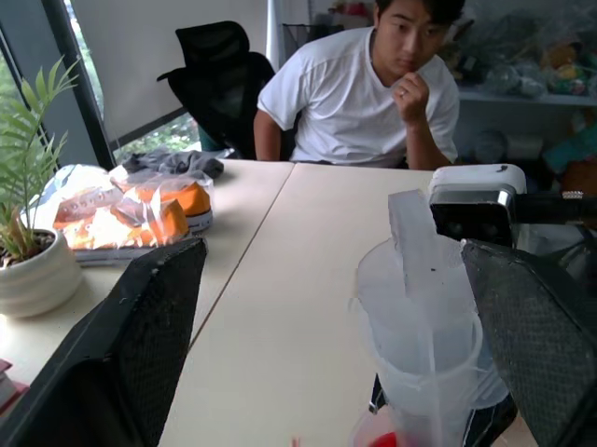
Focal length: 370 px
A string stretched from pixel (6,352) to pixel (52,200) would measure 0.221 m.
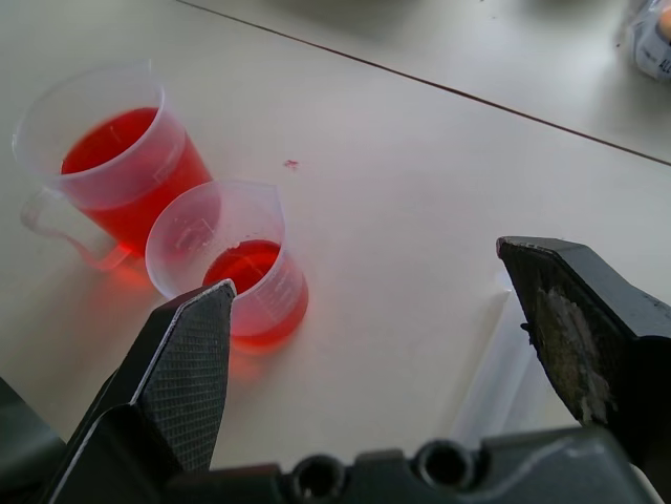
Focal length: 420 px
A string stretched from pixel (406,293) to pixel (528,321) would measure 0.178 m.
